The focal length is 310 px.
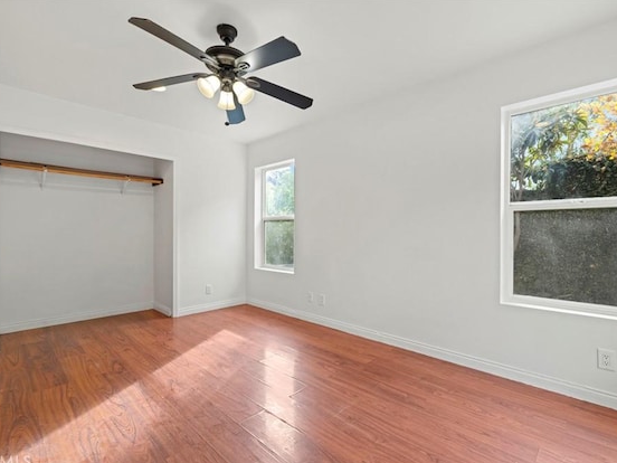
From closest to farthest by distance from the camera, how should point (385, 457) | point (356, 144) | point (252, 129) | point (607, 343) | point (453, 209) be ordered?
1. point (385, 457)
2. point (607, 343)
3. point (453, 209)
4. point (356, 144)
5. point (252, 129)

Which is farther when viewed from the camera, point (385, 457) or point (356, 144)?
point (356, 144)

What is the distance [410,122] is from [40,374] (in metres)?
3.78

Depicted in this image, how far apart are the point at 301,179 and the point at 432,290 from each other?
212 centimetres

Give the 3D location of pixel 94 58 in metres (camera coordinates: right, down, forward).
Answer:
(-1.68, -1.36, 2.54)

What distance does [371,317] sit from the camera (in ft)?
10.6

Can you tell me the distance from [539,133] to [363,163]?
1547mm

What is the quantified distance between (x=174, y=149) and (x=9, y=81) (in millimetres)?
1574

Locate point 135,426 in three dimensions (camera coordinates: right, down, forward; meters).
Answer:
(-1.00, 1.13, 1.84)

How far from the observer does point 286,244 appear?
4.36 m

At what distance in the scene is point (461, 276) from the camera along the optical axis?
2.57m

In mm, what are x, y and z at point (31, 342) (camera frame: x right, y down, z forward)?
(-2773, 1120, 3257)

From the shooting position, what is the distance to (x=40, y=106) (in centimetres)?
326

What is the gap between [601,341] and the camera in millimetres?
1927

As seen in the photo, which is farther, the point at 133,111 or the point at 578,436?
the point at 133,111

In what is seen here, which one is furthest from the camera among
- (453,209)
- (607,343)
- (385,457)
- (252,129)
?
(252,129)

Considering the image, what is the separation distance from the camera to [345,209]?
11.5 feet

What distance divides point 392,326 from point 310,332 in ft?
3.07

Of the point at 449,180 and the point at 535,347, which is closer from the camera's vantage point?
the point at 535,347

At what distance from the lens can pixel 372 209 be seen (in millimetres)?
3228

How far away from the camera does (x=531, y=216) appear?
2322 mm

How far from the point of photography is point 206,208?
4.48 meters

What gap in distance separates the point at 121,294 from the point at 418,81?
14.8 ft
